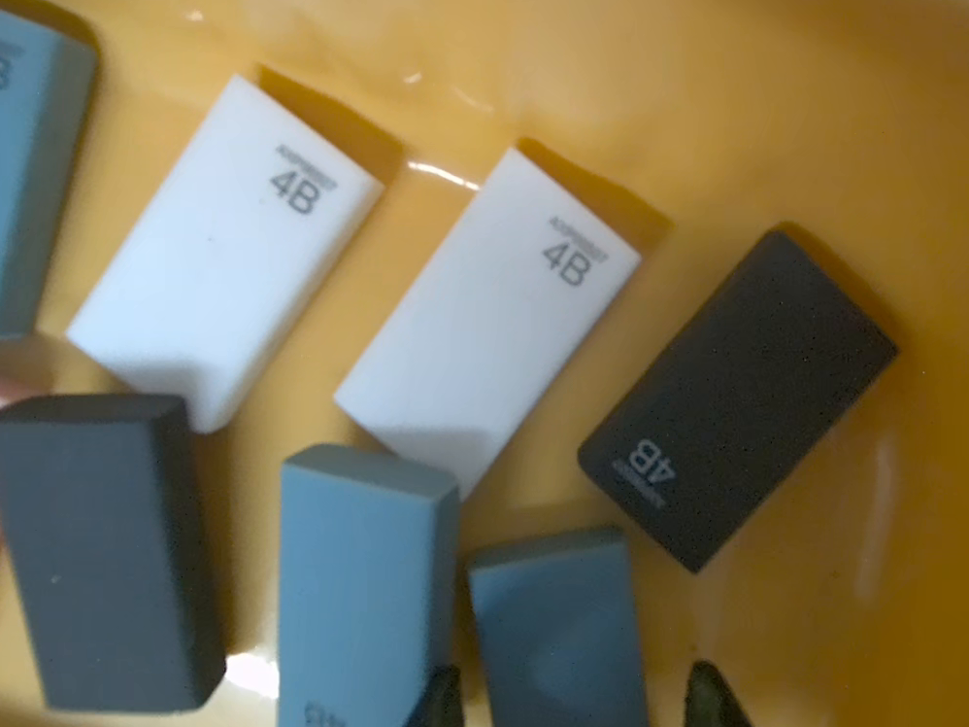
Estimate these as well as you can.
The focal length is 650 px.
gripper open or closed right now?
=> Open, the tips are apart.
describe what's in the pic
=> Several white, black and blue-grey rectangular erasers, some marked 4B, lie on a glossy yellow-orange surface, with dark gripper tips at the bottom edge.
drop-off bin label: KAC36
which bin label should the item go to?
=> KAC36
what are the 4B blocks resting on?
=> They are lying on a shiny yellow-orange surface.
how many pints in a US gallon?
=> 8 pints
